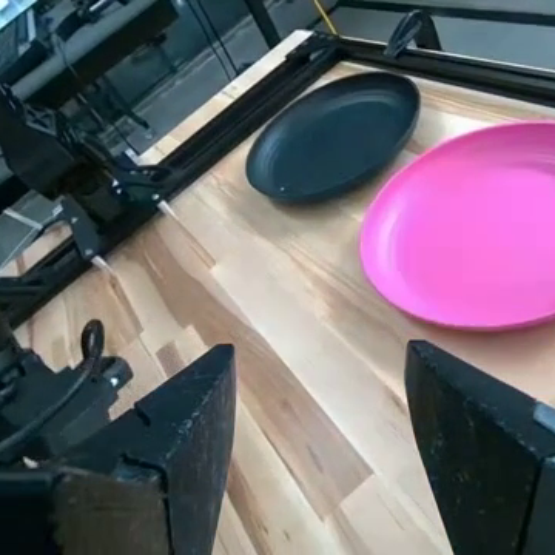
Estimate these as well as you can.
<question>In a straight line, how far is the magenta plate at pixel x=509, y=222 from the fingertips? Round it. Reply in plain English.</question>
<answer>32 centimetres from the fingertips.</answer>
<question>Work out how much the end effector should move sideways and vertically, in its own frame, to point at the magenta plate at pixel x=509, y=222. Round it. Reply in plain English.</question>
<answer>It's 17 centimetres to the right and 4 centimetres down in the gripper's frame.</answer>
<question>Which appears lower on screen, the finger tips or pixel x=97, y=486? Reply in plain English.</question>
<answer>In the camera image, pixel x=97, y=486 appears lower than the finger tips.</answer>
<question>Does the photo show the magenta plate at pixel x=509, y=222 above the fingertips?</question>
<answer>Yes.</answer>
